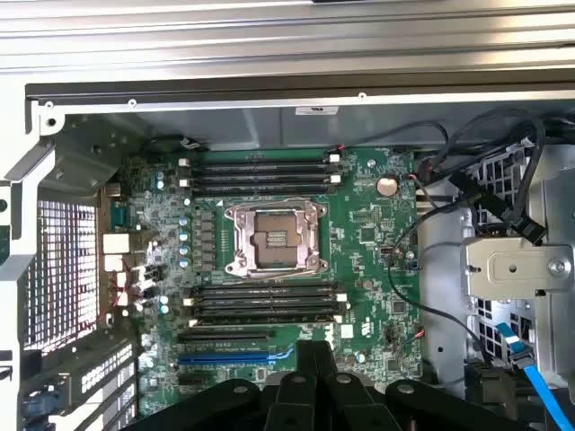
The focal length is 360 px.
### the depth at point x=523, y=129? Round it.
29cm

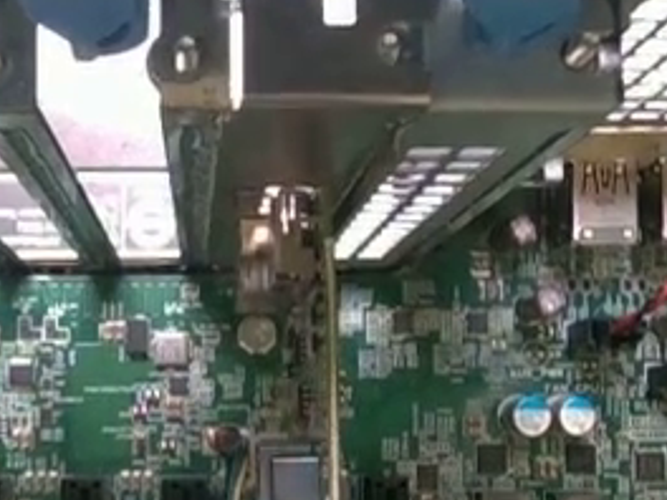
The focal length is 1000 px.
### the depth at point x=453, y=145? Round it.
12cm

